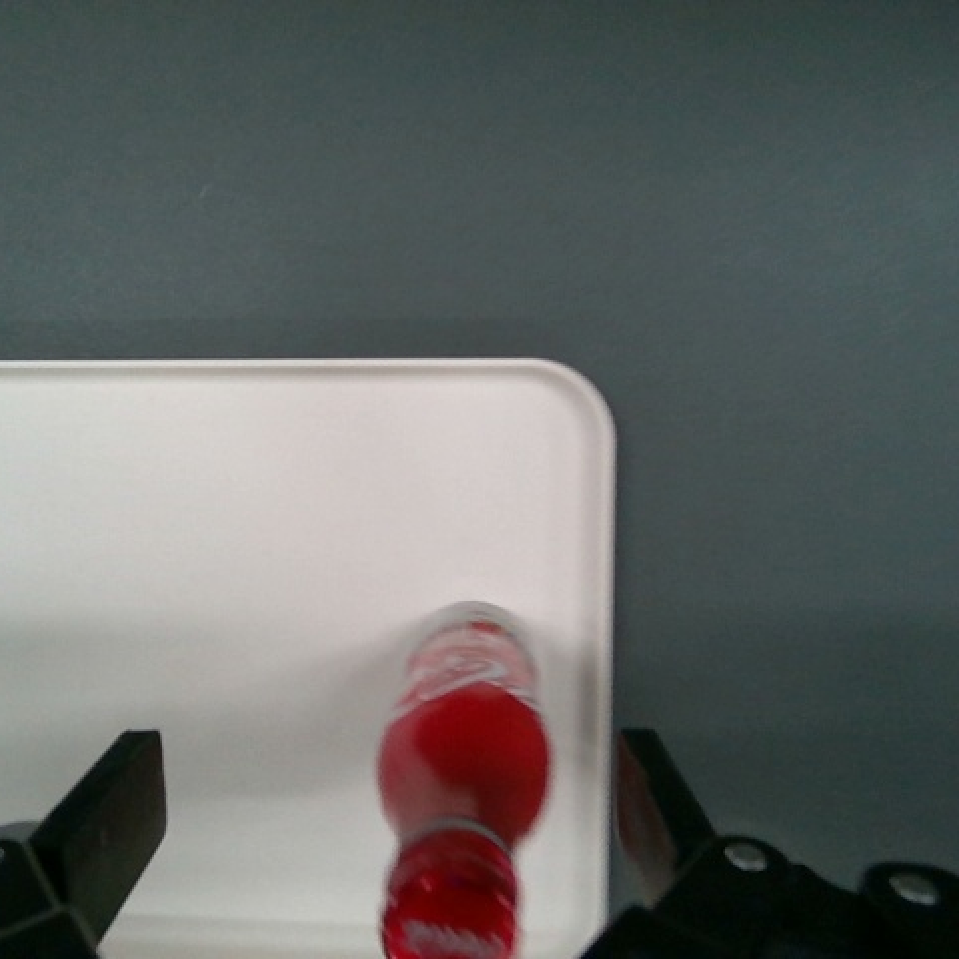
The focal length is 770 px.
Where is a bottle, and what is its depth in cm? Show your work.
Pixel: (464, 758)
Edges: (378, 781), (548, 781)
Size in the image = 548 - 378 = 170 px
True size ~ 4.7 cm
Depth = focal length * true size / size in the image = 770 * 4.7 / 170 = 21.3 cm
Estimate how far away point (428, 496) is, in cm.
33.2
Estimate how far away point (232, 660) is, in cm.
34.1
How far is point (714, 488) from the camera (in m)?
0.33
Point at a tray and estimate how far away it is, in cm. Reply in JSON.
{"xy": [46, 558], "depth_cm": 34.4}
